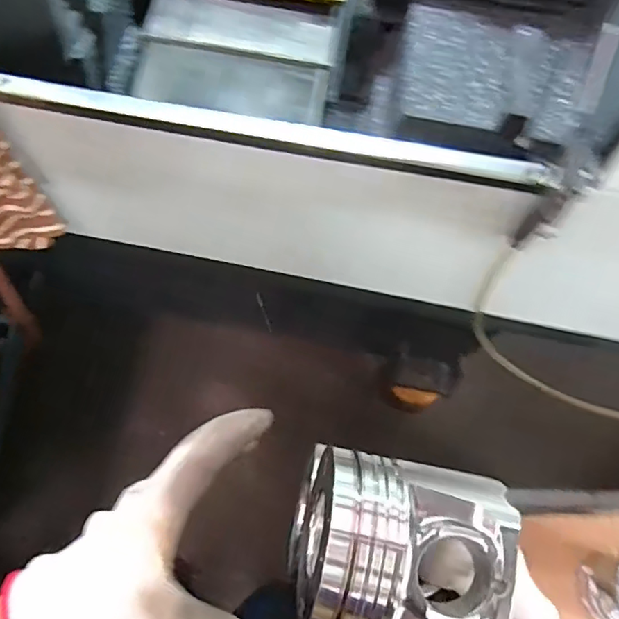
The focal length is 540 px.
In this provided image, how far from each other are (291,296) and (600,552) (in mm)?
799

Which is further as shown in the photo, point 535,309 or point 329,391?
point 329,391

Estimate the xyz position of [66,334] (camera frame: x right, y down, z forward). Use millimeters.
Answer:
(-600, 64, 1250)

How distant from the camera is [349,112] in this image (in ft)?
3.871

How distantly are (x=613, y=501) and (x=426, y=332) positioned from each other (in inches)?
24.87

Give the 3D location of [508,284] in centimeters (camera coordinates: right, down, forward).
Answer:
(36.8, -4.2, 114.6)

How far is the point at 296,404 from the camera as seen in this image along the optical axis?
1438mm

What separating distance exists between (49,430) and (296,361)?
65.5cm

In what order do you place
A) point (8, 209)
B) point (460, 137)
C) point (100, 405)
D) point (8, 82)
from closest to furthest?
point (8, 82) → point (8, 209) → point (460, 137) → point (100, 405)

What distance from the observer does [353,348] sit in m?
1.405

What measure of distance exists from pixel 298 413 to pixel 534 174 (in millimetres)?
978

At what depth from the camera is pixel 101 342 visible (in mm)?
1292

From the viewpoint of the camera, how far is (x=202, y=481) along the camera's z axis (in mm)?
289

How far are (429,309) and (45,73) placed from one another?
950 millimetres

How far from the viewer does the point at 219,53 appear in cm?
67.3

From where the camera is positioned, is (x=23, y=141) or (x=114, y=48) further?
(x=114, y=48)

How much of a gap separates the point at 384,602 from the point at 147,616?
0.378 ft

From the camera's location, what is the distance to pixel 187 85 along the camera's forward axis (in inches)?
26.66

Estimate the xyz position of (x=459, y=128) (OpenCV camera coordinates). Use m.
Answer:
(0.203, -0.258, 0.853)

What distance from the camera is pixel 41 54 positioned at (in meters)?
0.726

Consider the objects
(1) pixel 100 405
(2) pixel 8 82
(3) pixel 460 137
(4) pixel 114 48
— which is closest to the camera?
(2) pixel 8 82

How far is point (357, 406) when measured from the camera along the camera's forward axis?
4.692 feet
